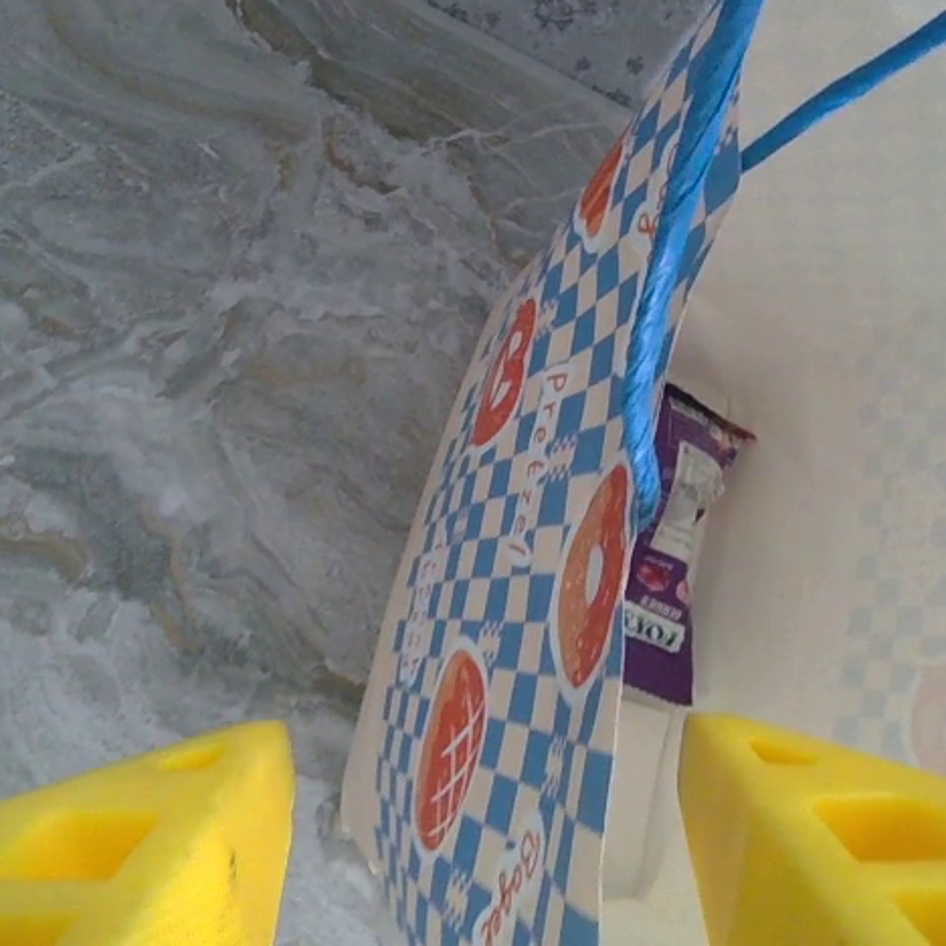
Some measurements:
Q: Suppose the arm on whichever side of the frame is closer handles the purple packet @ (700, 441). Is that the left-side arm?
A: no
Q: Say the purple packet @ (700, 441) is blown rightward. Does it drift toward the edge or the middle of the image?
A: the edge
